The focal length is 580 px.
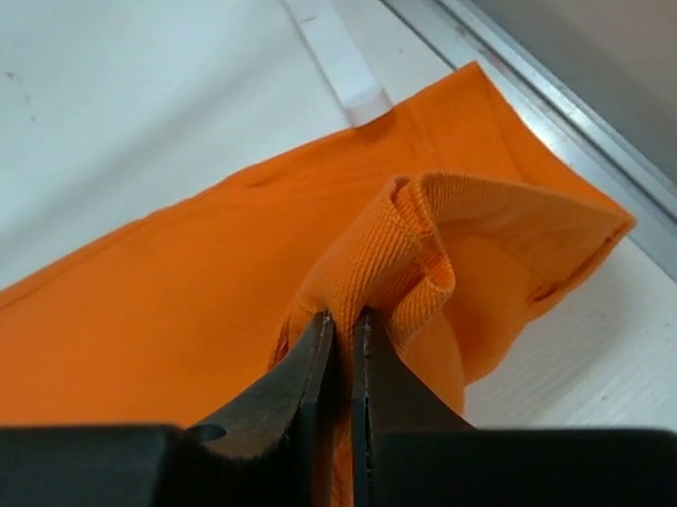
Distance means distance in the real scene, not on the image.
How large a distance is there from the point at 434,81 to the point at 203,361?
240 millimetres

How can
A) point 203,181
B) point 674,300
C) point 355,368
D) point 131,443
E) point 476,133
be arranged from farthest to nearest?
point 203,181
point 476,133
point 674,300
point 355,368
point 131,443

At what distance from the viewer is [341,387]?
114 mm

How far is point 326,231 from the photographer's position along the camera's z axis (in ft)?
1.218

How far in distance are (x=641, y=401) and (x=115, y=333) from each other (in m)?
0.328

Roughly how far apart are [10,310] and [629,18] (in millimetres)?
444

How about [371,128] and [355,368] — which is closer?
[355,368]

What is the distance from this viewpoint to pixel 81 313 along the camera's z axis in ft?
1.316

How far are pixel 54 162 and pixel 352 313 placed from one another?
390 millimetres

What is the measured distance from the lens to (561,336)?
327 mm

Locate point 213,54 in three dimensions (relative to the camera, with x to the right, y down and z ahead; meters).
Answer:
(-0.095, -0.152, 0.441)

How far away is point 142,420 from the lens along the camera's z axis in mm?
369

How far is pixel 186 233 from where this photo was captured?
39.3cm

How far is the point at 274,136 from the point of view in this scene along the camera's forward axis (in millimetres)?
408

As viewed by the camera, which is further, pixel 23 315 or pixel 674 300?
pixel 23 315

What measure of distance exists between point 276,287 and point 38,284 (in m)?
0.181

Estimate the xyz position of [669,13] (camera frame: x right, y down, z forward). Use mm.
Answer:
(168, -122, 279)

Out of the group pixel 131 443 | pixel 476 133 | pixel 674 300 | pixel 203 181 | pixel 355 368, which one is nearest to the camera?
pixel 131 443

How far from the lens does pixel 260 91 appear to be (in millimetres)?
422

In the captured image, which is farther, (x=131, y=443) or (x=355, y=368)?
(x=355, y=368)

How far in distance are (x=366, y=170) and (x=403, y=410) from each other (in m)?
0.306

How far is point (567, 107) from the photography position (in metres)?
0.376

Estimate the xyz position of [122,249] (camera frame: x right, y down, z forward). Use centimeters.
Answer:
(-15.0, -0.3, 40.7)
